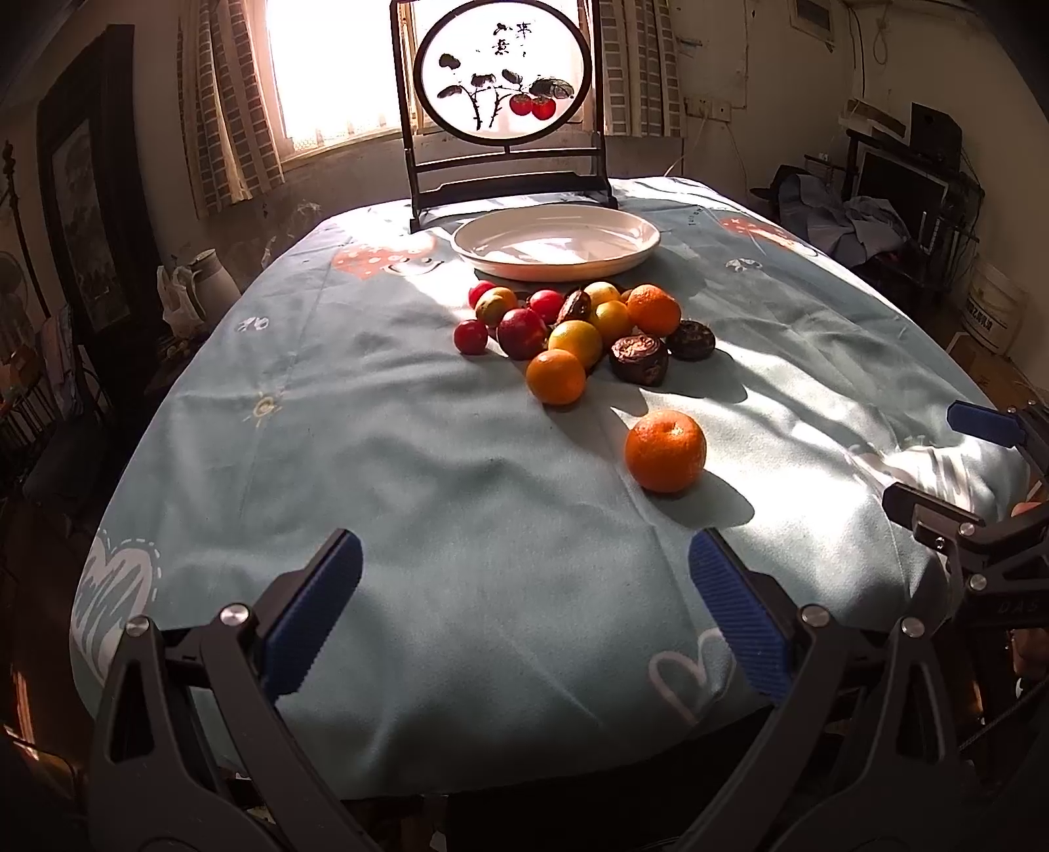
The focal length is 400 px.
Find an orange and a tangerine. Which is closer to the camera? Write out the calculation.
Orange: at (664, 453), depth ≈ 19.6 cm
Tangerine: at (555, 377), depth ≈ 26.0 cm
Comparison: 19.6 < 26.0
Closer: orange
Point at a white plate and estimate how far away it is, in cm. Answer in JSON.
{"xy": [548, 240], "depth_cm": 50.3}
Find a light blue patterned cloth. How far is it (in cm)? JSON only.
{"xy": [526, 625], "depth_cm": 15.5}
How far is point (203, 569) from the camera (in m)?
0.18
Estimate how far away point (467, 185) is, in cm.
63.1
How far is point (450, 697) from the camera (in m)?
0.13
